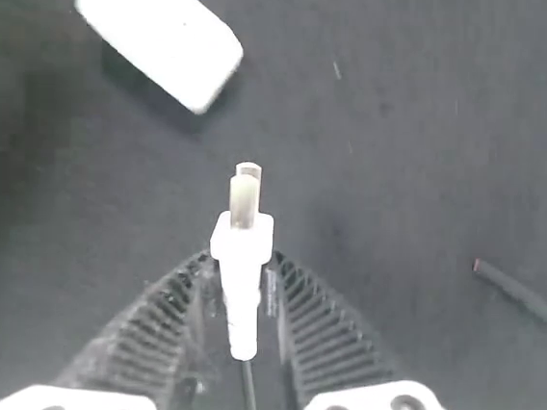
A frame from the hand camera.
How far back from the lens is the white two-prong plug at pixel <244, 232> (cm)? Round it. 12 cm
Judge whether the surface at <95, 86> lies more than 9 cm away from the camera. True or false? true
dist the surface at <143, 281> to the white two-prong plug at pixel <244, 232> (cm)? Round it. 8 cm
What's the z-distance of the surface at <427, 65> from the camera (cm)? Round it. 19 cm
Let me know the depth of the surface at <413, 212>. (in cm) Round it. 19 cm
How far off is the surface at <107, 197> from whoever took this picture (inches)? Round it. 7 in
